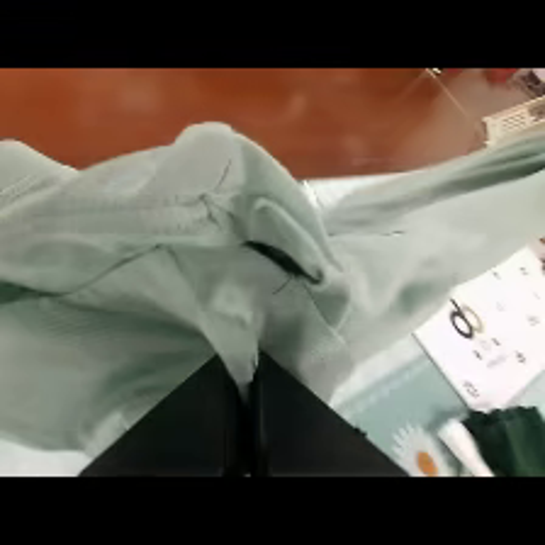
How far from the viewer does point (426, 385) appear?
3.145 ft

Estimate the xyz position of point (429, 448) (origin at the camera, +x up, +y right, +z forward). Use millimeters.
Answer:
(-247, 260, 866)

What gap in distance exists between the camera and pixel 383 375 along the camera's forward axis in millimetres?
917

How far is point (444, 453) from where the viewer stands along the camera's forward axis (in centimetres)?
87.5

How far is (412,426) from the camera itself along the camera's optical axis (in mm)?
878

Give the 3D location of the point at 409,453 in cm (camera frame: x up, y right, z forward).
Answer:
(-24.6, 22.4, 83.8)

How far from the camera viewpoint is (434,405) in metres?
0.939

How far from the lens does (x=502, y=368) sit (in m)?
1.115

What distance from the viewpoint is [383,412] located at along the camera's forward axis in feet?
2.840

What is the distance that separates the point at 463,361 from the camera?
106.4 cm

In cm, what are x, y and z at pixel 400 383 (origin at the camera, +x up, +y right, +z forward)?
(-16.0, 23.2, 92.8)

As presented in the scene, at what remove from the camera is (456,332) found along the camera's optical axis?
3.653 feet
